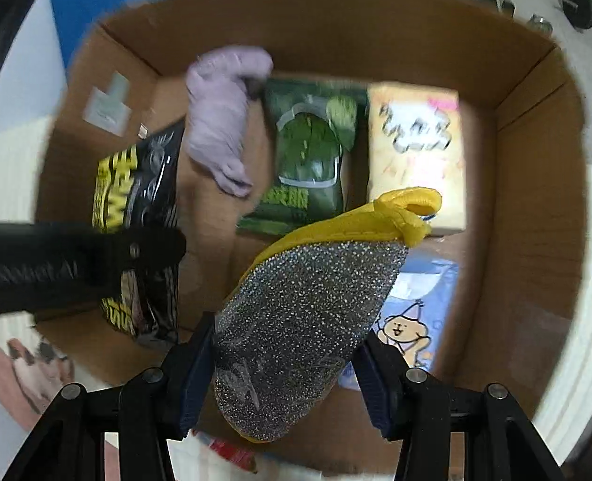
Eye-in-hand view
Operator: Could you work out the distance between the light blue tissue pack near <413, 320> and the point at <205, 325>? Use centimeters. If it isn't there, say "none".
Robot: 12.6
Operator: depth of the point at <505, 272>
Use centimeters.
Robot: 15.8
